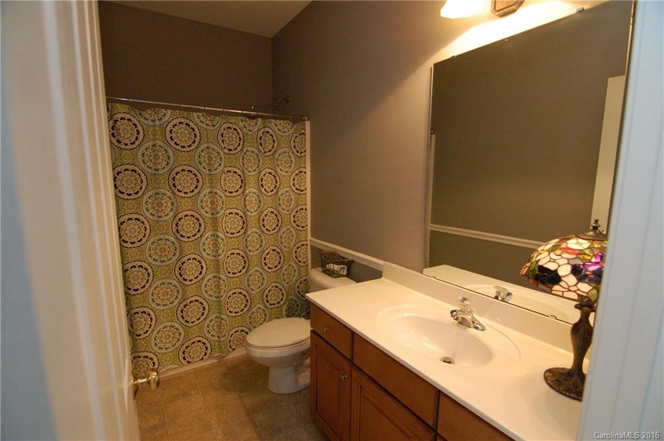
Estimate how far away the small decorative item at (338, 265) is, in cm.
222.9
